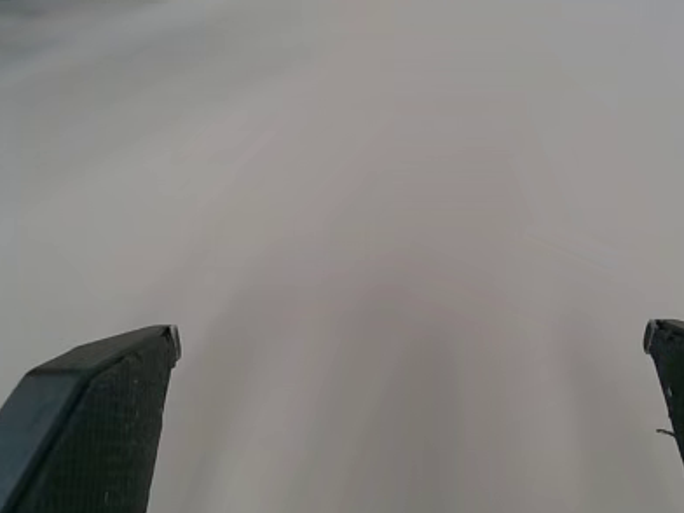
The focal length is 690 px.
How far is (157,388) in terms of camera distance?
0.096 m

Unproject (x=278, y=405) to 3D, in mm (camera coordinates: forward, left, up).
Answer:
(142, 13, -31)

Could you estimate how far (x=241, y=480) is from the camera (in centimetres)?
12.7

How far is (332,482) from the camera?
0.421ft

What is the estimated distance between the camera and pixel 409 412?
14.1 centimetres

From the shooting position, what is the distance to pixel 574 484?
12.4cm

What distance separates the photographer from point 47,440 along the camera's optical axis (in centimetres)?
6.6

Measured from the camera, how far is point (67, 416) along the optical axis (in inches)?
2.72

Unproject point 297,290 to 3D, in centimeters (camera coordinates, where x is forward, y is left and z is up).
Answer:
(16.8, 1.1, -0.9)

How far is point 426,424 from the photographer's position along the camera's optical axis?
5.46 inches

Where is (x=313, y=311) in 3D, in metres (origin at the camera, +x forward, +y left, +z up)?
(0.163, 0.007, -0.013)

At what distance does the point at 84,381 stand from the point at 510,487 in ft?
0.276

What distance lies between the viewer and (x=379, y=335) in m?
0.158
